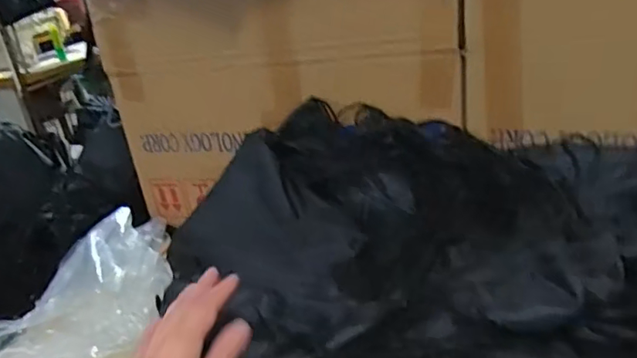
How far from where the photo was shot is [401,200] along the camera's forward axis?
80.0 centimetres

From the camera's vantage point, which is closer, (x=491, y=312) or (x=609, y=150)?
(x=491, y=312)

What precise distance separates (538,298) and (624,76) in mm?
342

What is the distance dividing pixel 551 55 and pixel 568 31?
35mm

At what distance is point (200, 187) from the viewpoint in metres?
1.002

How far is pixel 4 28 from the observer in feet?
7.739

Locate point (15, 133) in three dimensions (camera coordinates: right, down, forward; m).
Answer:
(-0.634, -0.094, 1.153)

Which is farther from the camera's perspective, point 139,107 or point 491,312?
point 139,107

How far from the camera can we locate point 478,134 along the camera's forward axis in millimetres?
799

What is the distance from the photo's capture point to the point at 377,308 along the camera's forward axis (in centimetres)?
50.7

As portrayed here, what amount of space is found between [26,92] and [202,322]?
2561 millimetres

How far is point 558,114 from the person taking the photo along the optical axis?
2.437 ft

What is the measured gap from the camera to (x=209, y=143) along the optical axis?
3.050 ft

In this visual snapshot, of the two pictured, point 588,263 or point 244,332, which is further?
point 588,263

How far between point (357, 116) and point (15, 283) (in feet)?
1.939

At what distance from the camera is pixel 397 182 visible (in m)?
0.799

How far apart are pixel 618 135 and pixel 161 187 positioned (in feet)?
2.382

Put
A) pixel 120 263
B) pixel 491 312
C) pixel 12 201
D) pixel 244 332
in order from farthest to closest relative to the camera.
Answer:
pixel 12 201
pixel 120 263
pixel 491 312
pixel 244 332

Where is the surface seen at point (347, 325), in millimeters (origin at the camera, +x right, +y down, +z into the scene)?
(26, 132, 493)

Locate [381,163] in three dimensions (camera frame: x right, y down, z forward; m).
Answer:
(0.090, -0.021, 0.799)

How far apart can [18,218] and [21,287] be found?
0.197m

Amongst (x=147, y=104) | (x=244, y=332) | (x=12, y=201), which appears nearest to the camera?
(x=244, y=332)

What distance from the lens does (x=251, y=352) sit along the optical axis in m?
0.467
